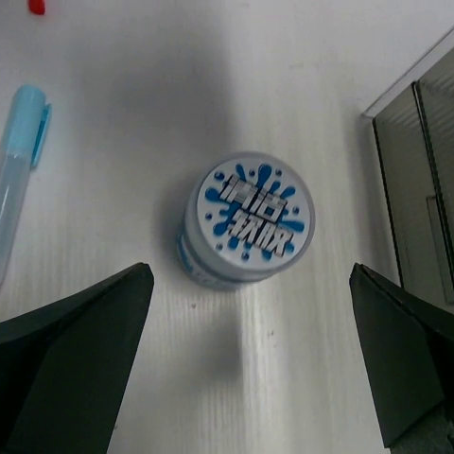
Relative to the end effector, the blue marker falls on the left.
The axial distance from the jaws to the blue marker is 6 centimetres.
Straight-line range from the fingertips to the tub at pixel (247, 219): 4 centimetres.
